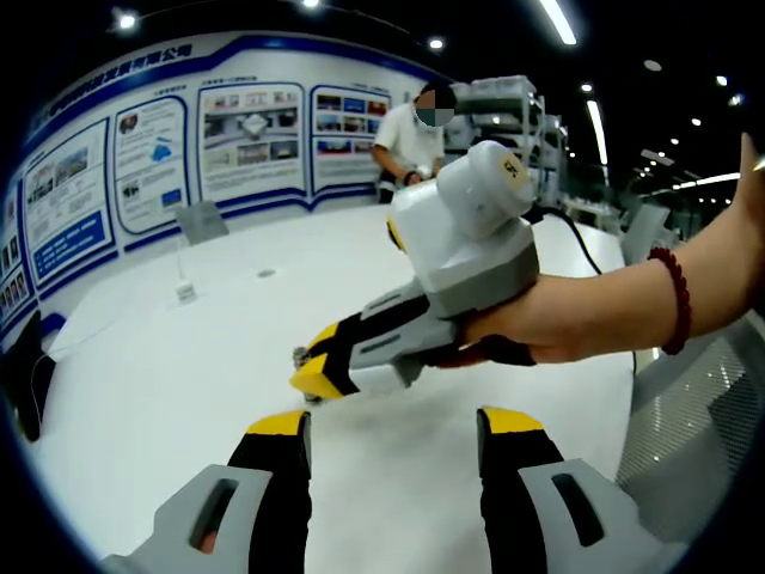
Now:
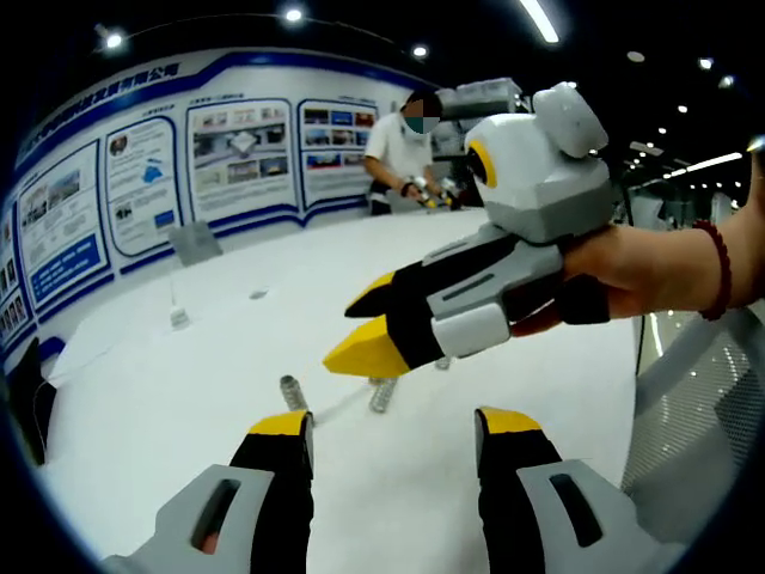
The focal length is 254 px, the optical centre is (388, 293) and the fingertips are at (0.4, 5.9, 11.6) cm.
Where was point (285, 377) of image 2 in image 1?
[297, 348]
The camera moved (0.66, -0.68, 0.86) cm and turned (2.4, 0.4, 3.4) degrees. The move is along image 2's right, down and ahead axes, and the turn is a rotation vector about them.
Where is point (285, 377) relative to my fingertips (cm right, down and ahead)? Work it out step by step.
Same point in image 1: (297, 348)
Lens distortion: too large to triangulate
Depth by eye ~ 17.7 cm
Right of the camera ~ -8.0 cm
Down from the camera ~ 6.5 cm
Offset = (right, down, depth) - fingertips = (-8.0, 6.5, 17.7) - (0.4, 5.9, 11.6) = (-8.4, 0.6, 6.1) cm
Between the fingers? no
